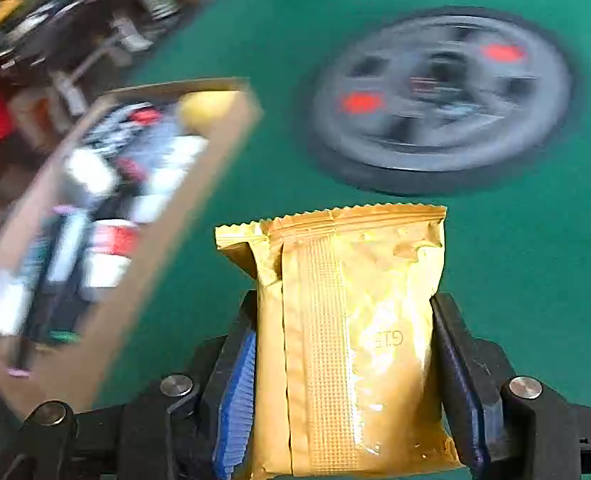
Q1. between the gold foil packet at pixel [346, 339] and the cardboard box at pixel [183, 211] which is further from camera
A1. The cardboard box

Q2. I'm trying to figure out if point [35, 149] or point [144, 361] is closer to the camera. Which?
A2. Point [144, 361]

Q3. So how far away from us is point [344, 24] in this picture?
A3. 408 mm

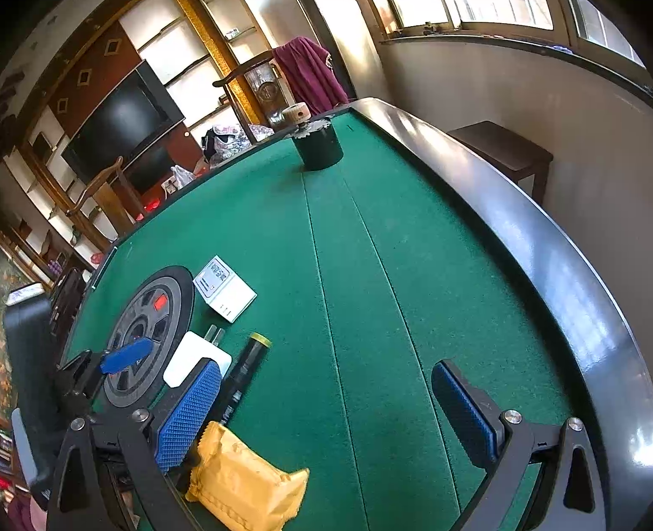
Q4. between the yellow packet at pixel [245, 483] and the black cup at pixel [319, 146] which is further from camera
A4. The black cup

Q5. I'm trying to figure out if point [254, 198] or point [161, 164] is closer to the camera. Which?
A5. Point [254, 198]

Q6. So how far away from us is point [322, 283] in this picture?
A6. 210 mm

